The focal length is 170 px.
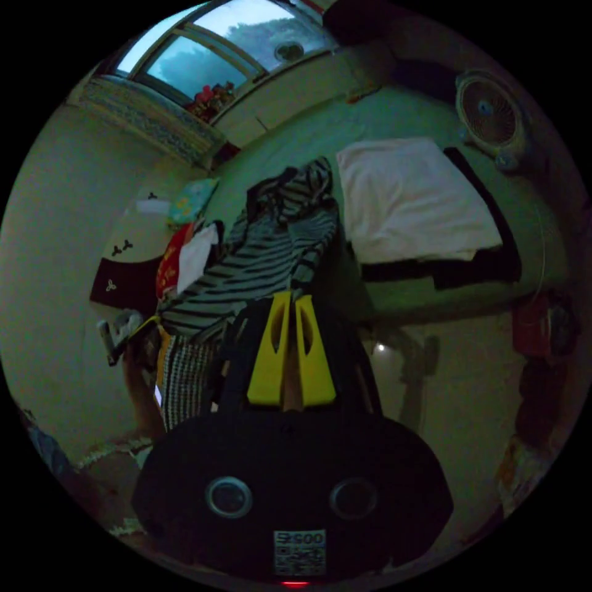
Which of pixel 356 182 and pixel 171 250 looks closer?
pixel 356 182

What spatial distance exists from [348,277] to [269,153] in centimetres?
125.0

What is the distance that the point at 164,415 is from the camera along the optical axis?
81.7cm

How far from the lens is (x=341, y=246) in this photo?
1.573 ft

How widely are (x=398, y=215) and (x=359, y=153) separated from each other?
256mm

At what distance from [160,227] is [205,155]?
1.174 m

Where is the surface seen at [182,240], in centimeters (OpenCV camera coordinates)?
(-92.0, -47.6, 116.8)

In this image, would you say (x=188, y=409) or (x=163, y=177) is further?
(x=163, y=177)

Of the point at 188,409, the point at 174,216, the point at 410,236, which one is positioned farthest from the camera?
the point at 174,216

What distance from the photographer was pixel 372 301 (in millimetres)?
436

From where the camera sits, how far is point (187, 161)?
5.062 ft

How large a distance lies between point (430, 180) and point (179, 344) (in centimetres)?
148.7

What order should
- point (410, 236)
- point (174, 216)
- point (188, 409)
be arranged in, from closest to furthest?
point (410, 236) < point (188, 409) < point (174, 216)

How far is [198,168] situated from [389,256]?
2.694 m

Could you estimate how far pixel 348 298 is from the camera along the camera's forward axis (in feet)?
1.527

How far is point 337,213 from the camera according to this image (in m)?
0.508

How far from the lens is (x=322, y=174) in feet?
1.921

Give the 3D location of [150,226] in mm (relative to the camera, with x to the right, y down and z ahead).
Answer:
(-1446, -726, 1241)

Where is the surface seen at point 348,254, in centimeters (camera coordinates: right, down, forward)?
(14.1, -12.7, 46.6)

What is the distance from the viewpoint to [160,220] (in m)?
1.322

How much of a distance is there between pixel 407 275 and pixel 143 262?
1.852 m

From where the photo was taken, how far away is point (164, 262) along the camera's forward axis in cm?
114.3

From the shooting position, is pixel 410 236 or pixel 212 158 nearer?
pixel 410 236
